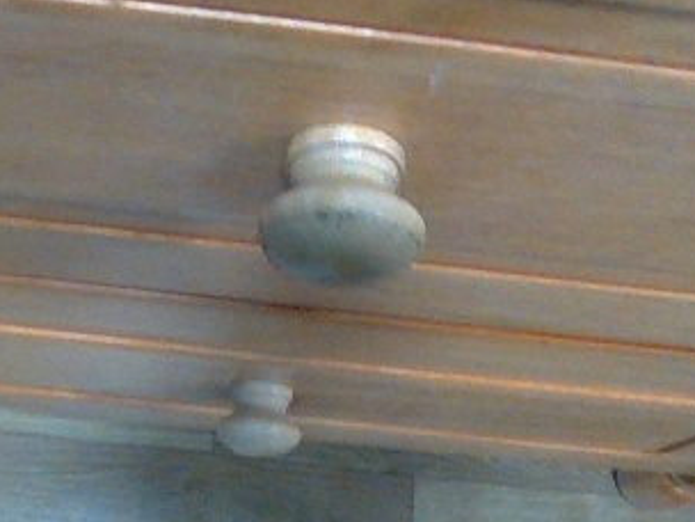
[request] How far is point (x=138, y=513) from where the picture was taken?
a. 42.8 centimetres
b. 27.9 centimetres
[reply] a. 42.8 centimetres
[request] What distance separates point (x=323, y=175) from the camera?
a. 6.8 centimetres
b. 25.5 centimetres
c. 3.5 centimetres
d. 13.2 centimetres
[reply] d. 13.2 centimetres
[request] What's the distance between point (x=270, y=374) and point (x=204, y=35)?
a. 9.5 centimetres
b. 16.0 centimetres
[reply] b. 16.0 centimetres
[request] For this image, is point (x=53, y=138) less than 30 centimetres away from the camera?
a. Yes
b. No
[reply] a. Yes
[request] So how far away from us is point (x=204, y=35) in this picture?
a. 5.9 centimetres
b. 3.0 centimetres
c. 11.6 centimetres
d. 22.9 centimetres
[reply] c. 11.6 centimetres
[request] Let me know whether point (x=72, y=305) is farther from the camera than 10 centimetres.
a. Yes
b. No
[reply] a. Yes
